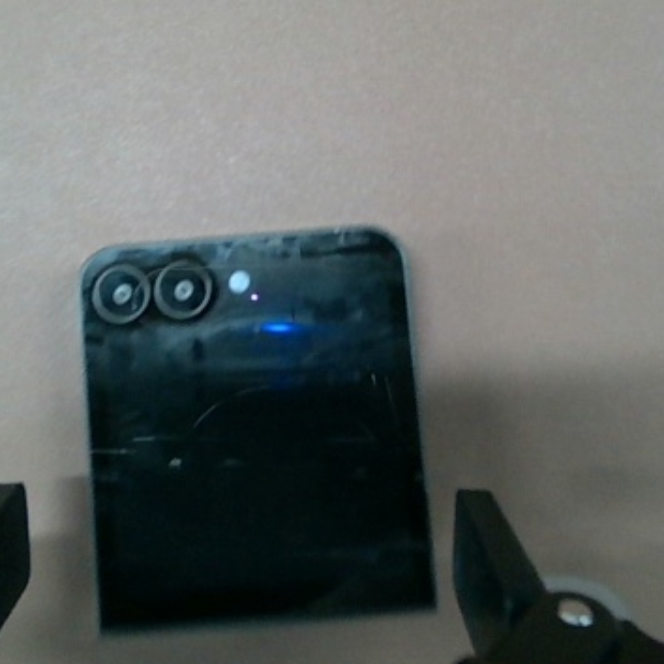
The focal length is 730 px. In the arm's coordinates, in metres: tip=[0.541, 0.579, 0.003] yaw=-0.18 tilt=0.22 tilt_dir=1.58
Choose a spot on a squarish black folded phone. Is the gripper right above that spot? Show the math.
Squarish black folded phone: pixel (256, 447)
Spot straight below the gripper: (247, 507)
Offset right in the image ≈ 0.003 m
Offset up in the image ≈ 0.014 m
Image right, in the arm's axes = (cos(yaw), sin(yaw)) = (cos(-0.18), sin(-0.18)) = (0.984, -0.179)
Image up, in the arm's axes = (-sin(yaw), cos(yaw)) = (0.179, 0.984)
Move = offset right × image right + offset up × image up = 0.003 × (0.984, -0.179) + 0.014 × (0.179, 0.984) = (0.005, 0.013) m
Goal = tip + move = (0.541, 0.579) + (0.005, 0.013) = (0.546, 0.592) m
Length of the move = √(0.005² + 0.013²) = 0.014 m
Lined up (within 0.02 m)? 0.014 < 0.02, so yes
